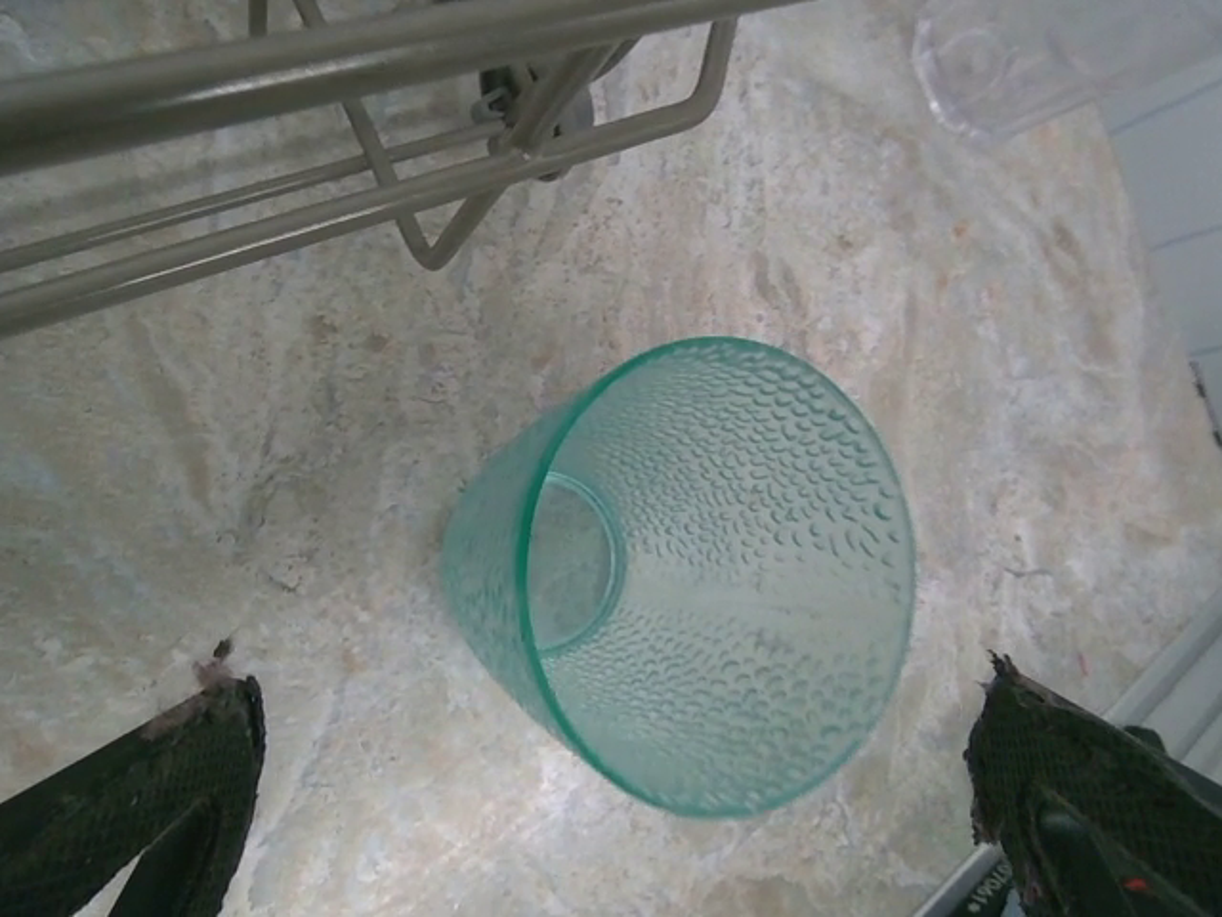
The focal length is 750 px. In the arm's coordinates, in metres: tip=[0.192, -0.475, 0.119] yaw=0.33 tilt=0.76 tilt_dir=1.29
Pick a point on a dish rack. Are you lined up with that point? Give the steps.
Dish rack: pixel (537, 52)
Going straight down, the gripper lands at: (569, 699)
Offset right in the picture ≈ -0.021 m
Offset up in the picture ≈ 0.069 m
Picture right, in the arm's axes = (cos(yaw), sin(yaw)) = (cos(0.33), sin(0.33)) = (0.946, 0.324)
Picture up, in the arm's axes = (-sin(yaw), cos(yaw)) = (-0.324, 0.946)
Move = offset right · picture right + offset up · picture up = -0.021 · (0.946, 0.324) + 0.069 · (-0.324, 0.946) = (-0.042, 0.058) m
Target = tip + move = (0.192, -0.475) + (-0.042, 0.058) = (0.150, -0.417) m
Length of the move = √((-0.042)² + 0.058²) = 0.072 m
Lined up (within 0.02 m)? 0.072 ≥ 0.02, so no
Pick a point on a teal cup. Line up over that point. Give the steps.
Teal cup: pixel (739, 602)
Going straight down, the gripper lands at: (569, 699)
Offset right in the picture ≈ 0.062 m
Offset up in the picture ≈ 0.009 m
Picture right, in the arm's axes = (cos(yaw), sin(yaw)) = (cos(0.33), sin(0.33)) = (0.946, 0.324)
Picture up, in the arm's axes = (-sin(yaw), cos(yaw)) = (-0.324, 0.946)
Move = offset right · picture right + offset up · picture up = 0.062 · (0.946, 0.324) + 0.009 · (-0.324, 0.946) = (0.056, 0.029) m
Target = tip + move = (0.192, -0.475) + (0.056, 0.029) = (0.248, -0.446) m
Length of the move = √(0.056² + 0.029²) = 0.063 m
Lined up before moving (within 0.02 m)? 0.063 ≥ 0.02, so no
